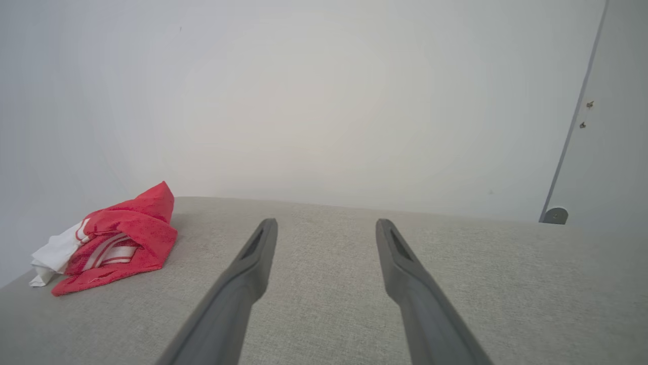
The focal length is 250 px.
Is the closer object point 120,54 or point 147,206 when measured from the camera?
point 147,206

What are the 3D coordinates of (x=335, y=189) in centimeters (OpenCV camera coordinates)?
(2.6, -3.0, 62.8)

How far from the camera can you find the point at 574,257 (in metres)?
0.263

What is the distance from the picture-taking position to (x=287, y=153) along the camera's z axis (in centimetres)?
62.5

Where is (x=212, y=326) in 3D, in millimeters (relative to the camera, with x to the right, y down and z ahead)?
(-28, 31, 61)

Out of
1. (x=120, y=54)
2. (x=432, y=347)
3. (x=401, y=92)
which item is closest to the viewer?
(x=432, y=347)

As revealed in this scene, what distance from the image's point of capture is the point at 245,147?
652mm

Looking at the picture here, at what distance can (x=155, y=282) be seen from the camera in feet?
1.001

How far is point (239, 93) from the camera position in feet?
1.928

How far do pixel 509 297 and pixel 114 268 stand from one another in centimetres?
46.8

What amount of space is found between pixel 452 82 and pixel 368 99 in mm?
157

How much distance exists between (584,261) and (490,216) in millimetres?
292

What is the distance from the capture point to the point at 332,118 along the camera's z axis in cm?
55.2

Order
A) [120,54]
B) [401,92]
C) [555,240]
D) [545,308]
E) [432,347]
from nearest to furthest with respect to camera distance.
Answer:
1. [432,347]
2. [545,308]
3. [555,240]
4. [401,92]
5. [120,54]

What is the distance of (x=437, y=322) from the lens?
0.209 ft

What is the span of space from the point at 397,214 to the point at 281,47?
1.348ft

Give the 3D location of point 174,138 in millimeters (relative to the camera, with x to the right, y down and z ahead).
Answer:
(-431, -179, 709)

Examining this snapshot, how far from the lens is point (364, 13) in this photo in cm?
44.4

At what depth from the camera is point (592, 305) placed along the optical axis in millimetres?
209

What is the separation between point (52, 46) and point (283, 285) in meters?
1.043

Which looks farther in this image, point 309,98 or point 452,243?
point 309,98

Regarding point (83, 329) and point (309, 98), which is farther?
point (309, 98)

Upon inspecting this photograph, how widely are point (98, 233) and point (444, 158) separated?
596 millimetres
